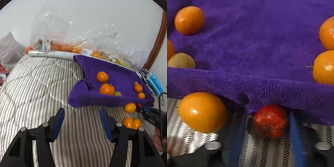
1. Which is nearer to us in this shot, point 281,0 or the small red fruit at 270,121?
small red fruit at 270,121
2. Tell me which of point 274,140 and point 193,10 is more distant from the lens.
point 193,10
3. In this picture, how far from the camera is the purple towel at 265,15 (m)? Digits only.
0.209
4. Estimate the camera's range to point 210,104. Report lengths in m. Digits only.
0.118
